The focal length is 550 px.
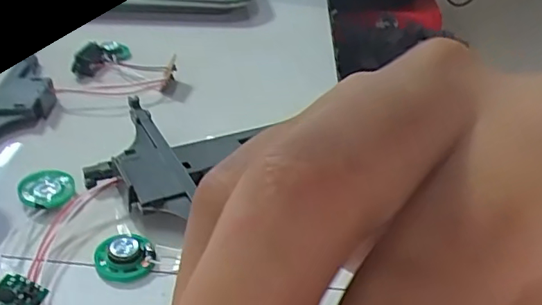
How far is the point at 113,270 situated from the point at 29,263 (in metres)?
0.041

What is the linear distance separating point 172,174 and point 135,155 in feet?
0.077

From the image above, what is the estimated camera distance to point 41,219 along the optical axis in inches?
10.93

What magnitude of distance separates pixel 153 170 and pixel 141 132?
0.039m

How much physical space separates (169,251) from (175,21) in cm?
31.7

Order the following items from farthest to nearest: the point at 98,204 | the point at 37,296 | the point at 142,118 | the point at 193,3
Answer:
the point at 193,3
the point at 142,118
the point at 98,204
the point at 37,296

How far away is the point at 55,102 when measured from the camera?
0.366m

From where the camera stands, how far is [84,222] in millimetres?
277

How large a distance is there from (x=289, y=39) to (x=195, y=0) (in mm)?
118

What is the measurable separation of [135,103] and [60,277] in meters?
0.125

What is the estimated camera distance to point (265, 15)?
559 mm

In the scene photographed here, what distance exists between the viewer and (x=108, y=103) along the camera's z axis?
1.199 feet

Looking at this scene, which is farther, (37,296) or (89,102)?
(89,102)

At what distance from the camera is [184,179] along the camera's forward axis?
0.962 feet

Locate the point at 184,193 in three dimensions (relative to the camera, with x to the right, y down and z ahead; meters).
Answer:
(-0.044, 0.021, 0.280)

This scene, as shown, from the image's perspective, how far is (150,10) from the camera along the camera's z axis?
517 mm

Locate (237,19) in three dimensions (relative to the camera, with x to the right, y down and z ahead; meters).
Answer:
(-0.033, -0.131, 0.540)

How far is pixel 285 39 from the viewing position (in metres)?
0.580

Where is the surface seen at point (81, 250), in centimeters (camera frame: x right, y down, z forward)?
(-9.0, 4.7, 26.2)

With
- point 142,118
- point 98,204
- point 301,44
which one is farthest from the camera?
point 301,44

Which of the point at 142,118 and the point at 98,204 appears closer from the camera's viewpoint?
the point at 98,204

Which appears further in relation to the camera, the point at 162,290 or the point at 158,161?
the point at 158,161

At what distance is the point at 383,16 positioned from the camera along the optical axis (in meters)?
1.457
